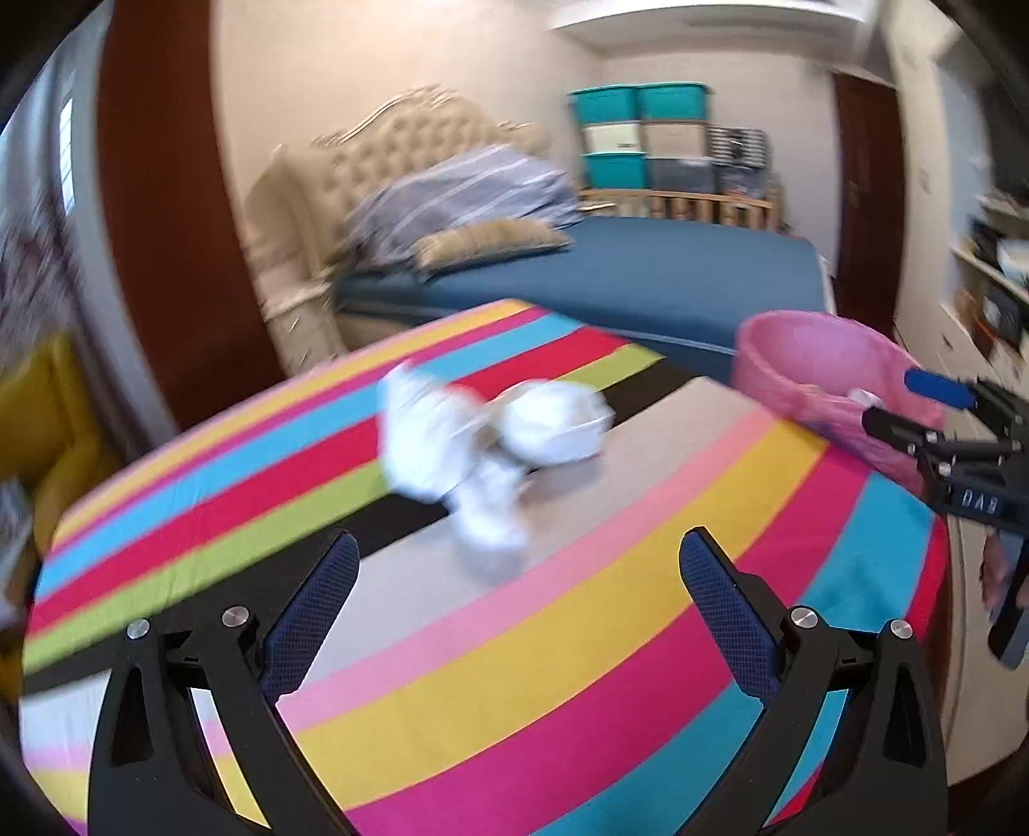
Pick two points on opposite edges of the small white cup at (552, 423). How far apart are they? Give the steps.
True size ≈ 5.9 cm
Opposite edges: (547, 380), (558, 465)
Apparent size = √((558 − 547)² + (465 − 380)²) = 86 px
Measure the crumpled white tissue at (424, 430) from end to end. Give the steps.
True size ≈ 7.5 cm
Opposite edges: (404, 495), (441, 380)
Apparent size = √((441 − 404)² + (495 − 380)²) = 121 px
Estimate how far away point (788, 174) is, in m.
2.440
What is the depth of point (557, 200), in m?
1.940
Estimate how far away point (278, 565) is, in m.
0.212
